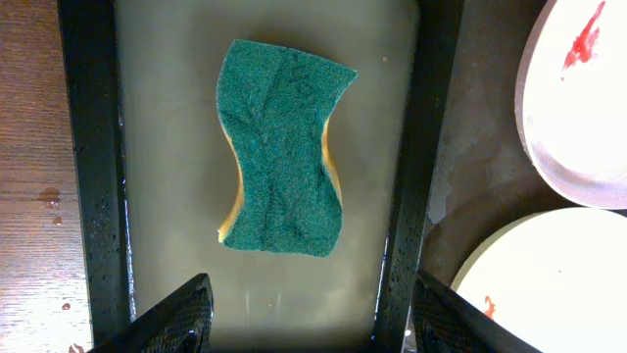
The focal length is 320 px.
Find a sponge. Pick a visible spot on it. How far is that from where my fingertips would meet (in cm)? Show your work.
Where the fingertips would meet: pixel (311, 289), depth ≈ 9.5 cm
Sponge: pixel (281, 84), depth ≈ 16.6 cm
Ahead = object depth - fingertip depth = 16.6 - 9.5 = 7.1 cm
Right of the fingertips ≈ -1.6 cm
Down from the fingertips ≈ -8.2 cm
Total distance = √(ahead² + right² + down²) = √(7.1² + (-1.6)² + (-8.2)²) = 11.0 cm
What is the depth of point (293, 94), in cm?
16.8
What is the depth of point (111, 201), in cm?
18.5
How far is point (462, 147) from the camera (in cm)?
22.0
